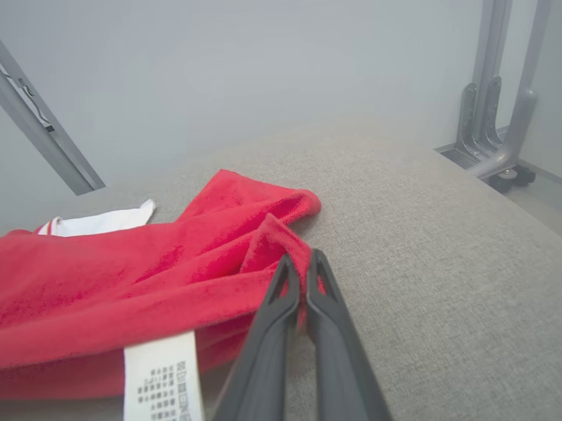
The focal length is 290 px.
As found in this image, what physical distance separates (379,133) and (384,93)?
40.9 centimetres

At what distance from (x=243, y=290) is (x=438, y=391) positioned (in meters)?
0.105

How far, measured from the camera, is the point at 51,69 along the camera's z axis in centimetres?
58.3

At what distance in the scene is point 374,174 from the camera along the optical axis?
276 millimetres

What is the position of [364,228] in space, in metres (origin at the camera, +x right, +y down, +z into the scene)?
(0.064, 0.014, 0.219)

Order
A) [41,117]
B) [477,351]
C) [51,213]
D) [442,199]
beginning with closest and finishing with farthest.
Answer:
[477,351]
[442,199]
[51,213]
[41,117]

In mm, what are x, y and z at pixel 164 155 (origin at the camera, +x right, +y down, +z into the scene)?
(-274, -129, 712)

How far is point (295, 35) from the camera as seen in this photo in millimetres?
611

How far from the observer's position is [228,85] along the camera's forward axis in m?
0.646

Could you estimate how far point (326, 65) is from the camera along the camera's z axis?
0.650 metres

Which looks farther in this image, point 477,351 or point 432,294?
point 432,294

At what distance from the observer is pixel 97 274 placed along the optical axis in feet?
0.649

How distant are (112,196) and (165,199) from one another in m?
0.097

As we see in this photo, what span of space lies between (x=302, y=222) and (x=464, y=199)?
13.4cm

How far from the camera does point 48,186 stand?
69.5 centimetres

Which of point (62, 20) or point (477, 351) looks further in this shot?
point (62, 20)

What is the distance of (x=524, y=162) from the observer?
2.127 feet

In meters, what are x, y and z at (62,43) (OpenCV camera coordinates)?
(-0.400, -0.307, 0.563)

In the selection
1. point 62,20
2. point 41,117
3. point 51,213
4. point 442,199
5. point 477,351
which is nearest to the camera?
point 477,351

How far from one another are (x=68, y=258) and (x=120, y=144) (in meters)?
0.547

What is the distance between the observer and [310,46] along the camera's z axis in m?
0.625

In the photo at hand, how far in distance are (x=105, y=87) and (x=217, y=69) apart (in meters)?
0.227

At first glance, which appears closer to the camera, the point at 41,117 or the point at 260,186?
the point at 260,186
